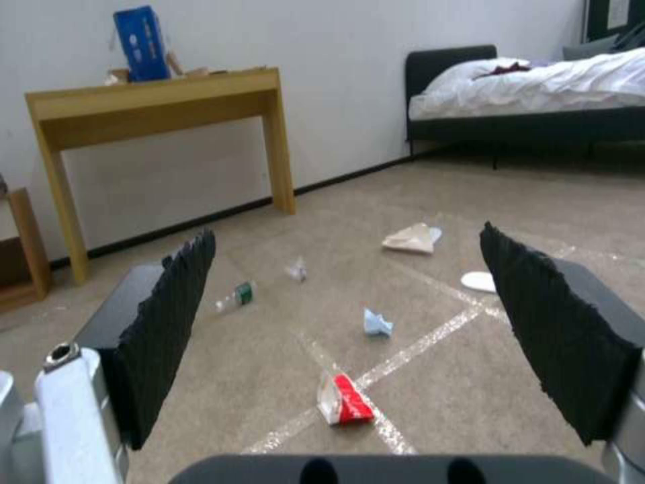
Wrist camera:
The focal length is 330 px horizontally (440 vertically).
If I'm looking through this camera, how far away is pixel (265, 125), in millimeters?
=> The depth is 2581 mm.
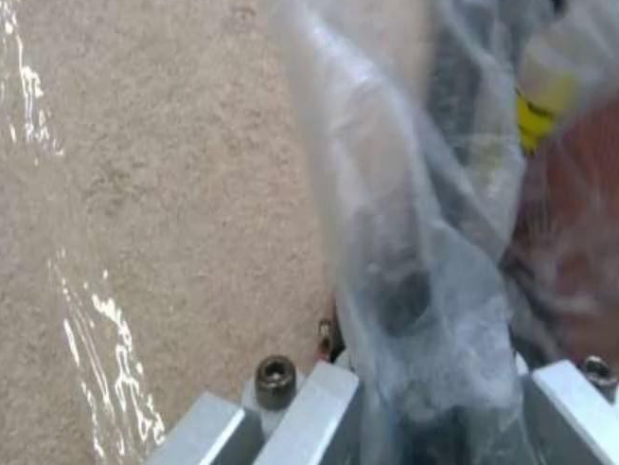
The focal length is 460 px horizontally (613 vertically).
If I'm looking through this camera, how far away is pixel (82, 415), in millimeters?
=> The depth is 311 mm.
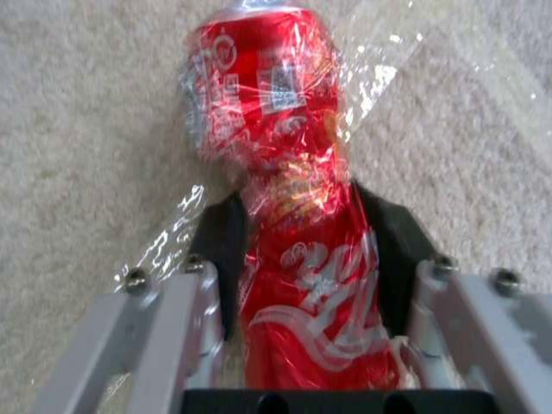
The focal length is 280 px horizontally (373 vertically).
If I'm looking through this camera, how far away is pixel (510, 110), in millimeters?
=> The depth is 172 mm.
